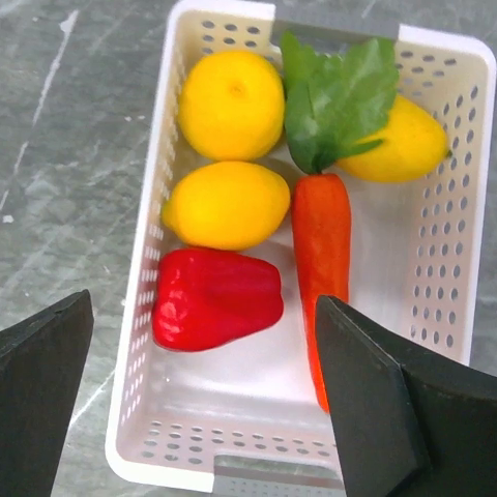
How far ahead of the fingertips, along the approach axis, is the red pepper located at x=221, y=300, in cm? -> 7.5 centimeters ahead.
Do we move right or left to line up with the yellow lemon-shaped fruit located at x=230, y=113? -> Right, that's it.
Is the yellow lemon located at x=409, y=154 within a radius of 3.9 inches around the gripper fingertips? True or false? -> False.
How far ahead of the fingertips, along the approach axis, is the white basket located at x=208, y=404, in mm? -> Roughly 47 millimeters.
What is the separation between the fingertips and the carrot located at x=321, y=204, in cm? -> It's 18.1 centimeters.
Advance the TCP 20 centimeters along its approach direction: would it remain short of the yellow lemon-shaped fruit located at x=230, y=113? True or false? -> False.
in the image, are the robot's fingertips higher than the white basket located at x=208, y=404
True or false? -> True.
